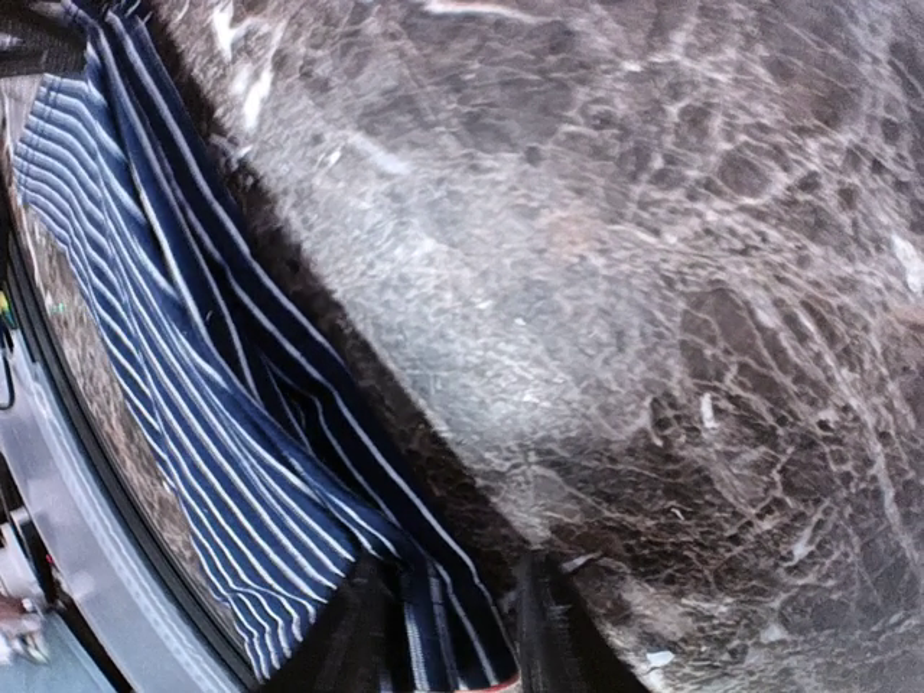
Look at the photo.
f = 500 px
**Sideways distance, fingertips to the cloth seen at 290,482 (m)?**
0.04 left

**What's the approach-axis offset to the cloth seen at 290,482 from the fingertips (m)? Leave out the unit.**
0.02

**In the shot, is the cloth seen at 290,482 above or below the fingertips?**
above

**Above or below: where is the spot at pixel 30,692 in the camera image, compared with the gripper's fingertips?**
below

